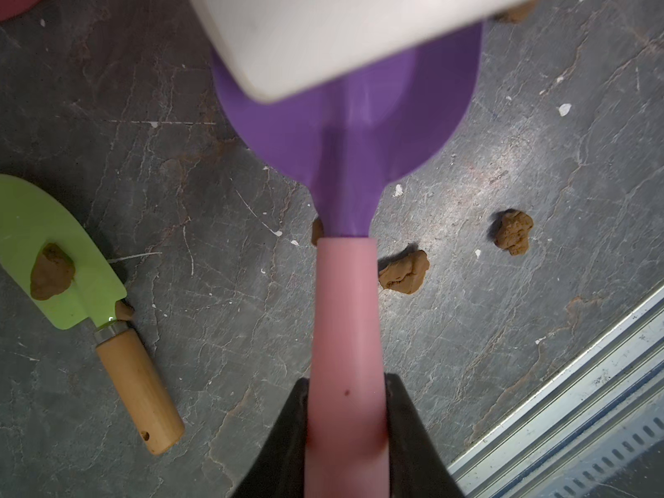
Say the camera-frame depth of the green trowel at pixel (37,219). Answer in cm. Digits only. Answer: 18.4
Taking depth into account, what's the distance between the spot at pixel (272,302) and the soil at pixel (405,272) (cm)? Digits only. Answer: 9.6
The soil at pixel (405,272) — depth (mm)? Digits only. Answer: 184
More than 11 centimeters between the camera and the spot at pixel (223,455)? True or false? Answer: true
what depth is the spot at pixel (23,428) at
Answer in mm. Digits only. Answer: 241
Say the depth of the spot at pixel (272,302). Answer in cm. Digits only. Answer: 20.4
